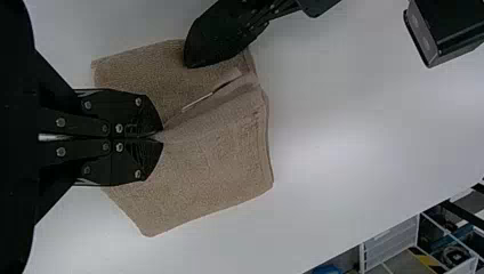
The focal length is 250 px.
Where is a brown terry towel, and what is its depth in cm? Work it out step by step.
Position in the image: (212, 174)
Endpoints: (175, 40), (192, 220)
Span in the image = √((192 − 175)² + (220 − 40)²) = 181 px
Physical span ≈ 22.6 cm
Depth = focal length × physical span ÷ span in the image = 250 × 22.6 ÷ 181 = 31.2 cm
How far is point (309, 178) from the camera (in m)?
0.408
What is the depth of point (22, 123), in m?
0.091
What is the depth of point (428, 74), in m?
0.411
